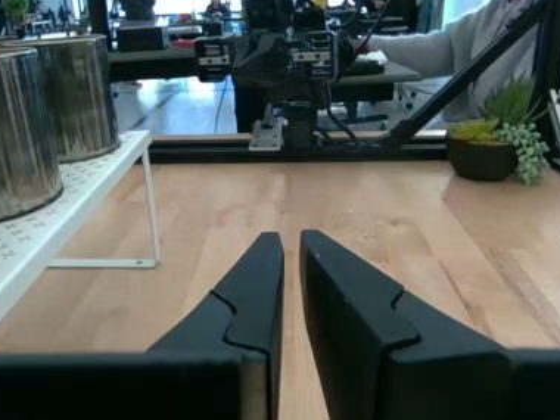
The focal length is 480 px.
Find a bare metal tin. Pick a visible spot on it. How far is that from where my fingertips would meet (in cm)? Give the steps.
Where the fingertips would meet: pixel (285, 247), depth ≈ 11.0 cm
Bare metal tin: pixel (75, 61), depth ≈ 34.0 cm
Ahead = object depth - fingertip depth = 34.0 - 11.0 = 23.0 cm
Right of the fingertips ≈ -12.8 cm
Down from the fingertips ≈ -9.3 cm
Straight-line distance = sqrt(ahead^2 + right^2 + down^2) = sqrt(23.0^2 + (-12.8)^2 + (-9.3)^2) = 27.9 cm
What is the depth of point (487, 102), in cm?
66.5
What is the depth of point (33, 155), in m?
0.270
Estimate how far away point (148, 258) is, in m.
0.491
